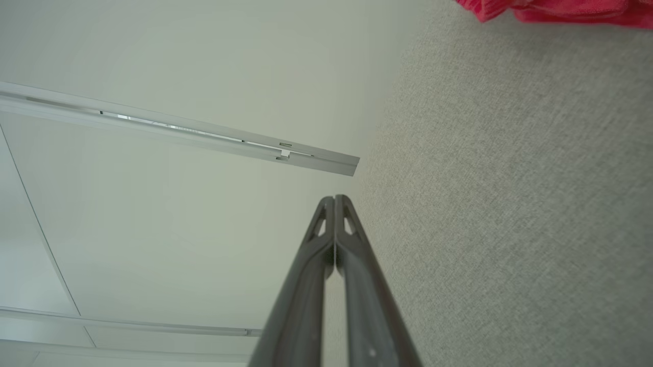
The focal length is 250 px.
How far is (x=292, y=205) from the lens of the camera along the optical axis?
0.871 metres

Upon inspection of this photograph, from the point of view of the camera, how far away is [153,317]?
1176mm

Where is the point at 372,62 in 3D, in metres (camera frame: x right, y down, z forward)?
(0.118, -0.303, 0.635)

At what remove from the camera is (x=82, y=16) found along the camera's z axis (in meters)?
0.538

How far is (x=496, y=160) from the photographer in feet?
0.538

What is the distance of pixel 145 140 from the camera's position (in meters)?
0.709

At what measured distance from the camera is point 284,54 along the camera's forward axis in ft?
2.016

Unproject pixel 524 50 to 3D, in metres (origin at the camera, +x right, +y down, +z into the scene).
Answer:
(0.128, -0.085, 0.157)

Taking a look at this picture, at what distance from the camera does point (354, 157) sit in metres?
0.781

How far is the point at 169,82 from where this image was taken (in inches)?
24.89

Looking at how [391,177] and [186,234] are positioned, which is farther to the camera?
[186,234]

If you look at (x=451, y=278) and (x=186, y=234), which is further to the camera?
(x=186, y=234)

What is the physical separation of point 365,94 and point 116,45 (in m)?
0.621

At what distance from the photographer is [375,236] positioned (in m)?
0.305

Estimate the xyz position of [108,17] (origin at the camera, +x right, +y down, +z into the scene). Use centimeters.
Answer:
(-49.7, -37.7, 54.5)

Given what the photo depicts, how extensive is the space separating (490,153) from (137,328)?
5.353 ft

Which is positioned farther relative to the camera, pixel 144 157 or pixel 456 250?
pixel 144 157

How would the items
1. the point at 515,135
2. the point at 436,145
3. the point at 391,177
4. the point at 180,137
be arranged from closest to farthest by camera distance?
the point at 515,135 < the point at 436,145 < the point at 391,177 < the point at 180,137

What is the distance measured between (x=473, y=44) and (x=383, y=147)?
160mm

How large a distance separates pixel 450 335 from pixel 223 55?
0.691 meters

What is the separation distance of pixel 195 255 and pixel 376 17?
1.002m

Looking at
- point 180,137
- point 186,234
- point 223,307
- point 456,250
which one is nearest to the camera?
point 456,250
